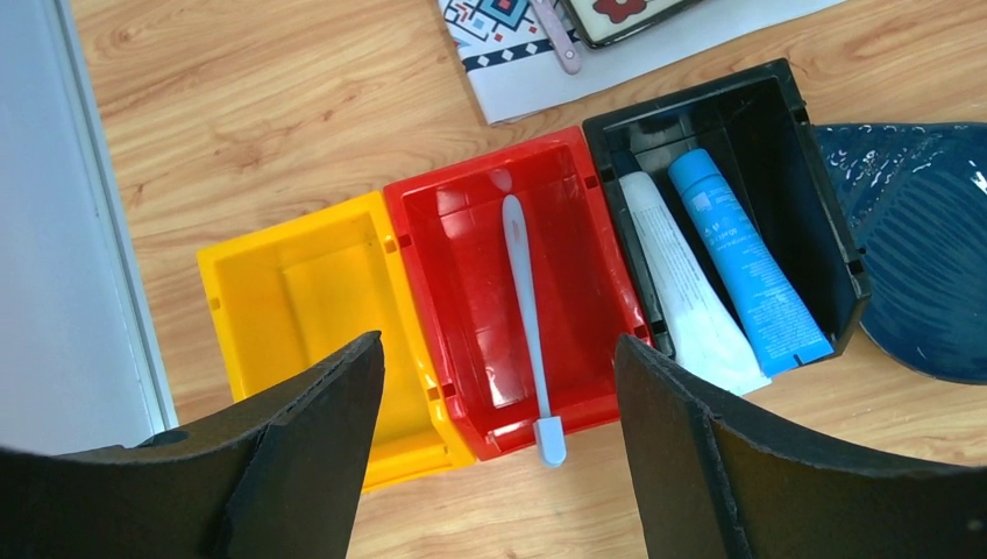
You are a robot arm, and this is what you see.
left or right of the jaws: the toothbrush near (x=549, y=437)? right
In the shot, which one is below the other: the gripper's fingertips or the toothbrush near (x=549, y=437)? the toothbrush near (x=549, y=437)
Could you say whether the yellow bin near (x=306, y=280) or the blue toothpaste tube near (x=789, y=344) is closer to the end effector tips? the blue toothpaste tube
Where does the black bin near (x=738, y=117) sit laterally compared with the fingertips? 154 millimeters to the right
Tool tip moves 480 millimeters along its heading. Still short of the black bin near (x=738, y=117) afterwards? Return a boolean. false
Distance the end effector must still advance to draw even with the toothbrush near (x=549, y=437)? around 34 millimeters
